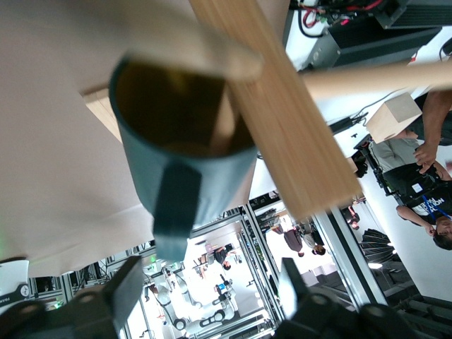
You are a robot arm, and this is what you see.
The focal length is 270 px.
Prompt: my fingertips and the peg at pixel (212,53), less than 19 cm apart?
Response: yes

